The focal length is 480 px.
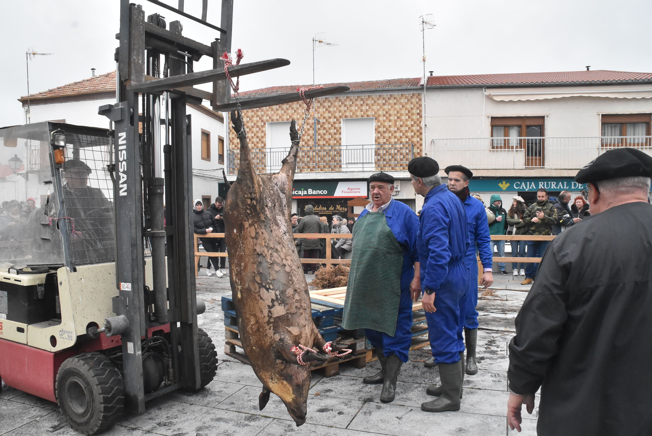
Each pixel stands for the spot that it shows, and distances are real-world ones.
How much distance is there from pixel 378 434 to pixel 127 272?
7.49 feet

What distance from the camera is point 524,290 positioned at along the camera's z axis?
32.3ft

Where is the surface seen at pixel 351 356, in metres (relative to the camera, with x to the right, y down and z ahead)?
(0.27, 1.48, 5.10)

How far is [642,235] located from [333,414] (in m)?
2.83

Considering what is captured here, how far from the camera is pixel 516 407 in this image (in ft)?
7.38

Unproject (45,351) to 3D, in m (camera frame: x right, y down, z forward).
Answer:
(-2.31, 1.10, 3.92)

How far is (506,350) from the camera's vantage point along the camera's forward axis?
5812 millimetres

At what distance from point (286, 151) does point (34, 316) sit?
1808 centimetres

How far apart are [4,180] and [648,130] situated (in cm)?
2328

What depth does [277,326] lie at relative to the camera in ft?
8.66

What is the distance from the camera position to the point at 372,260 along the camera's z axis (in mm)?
4508

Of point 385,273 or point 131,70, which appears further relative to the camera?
point 385,273

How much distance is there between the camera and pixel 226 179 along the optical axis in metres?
3.13

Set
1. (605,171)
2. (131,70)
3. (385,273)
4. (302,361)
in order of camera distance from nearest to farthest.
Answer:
(605,171) → (302,361) → (131,70) → (385,273)

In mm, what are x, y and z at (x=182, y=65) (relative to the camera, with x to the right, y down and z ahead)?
(-1182, -1259, 3930)

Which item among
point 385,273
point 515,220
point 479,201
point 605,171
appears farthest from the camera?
point 515,220

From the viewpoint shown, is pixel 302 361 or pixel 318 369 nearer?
pixel 302 361

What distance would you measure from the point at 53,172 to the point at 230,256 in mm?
1933

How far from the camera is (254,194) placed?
9.05 ft

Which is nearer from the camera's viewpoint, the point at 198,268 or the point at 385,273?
the point at 385,273

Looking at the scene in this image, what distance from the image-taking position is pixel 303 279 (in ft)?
9.31

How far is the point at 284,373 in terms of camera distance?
265 cm

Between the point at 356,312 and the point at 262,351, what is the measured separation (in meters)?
2.02
